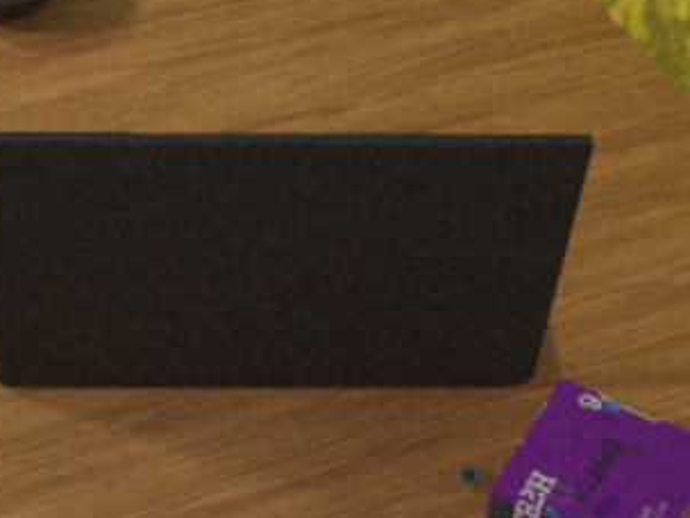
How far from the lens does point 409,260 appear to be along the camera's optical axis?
3.012 ft

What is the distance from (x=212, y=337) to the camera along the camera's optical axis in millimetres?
956

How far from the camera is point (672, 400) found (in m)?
1.012

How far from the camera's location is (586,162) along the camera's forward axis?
87.1cm

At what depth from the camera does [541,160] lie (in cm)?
86.8

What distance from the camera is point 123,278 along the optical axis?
0.914m

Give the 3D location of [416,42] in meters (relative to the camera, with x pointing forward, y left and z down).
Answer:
(1.257, -0.051, -0.156)

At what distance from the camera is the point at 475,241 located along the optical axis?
911 millimetres

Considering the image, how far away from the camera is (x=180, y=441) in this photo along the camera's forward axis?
96.2 cm

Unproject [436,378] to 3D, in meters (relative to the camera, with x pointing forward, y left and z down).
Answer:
(0.997, -0.053, 0.069)

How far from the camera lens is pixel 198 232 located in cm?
89.1
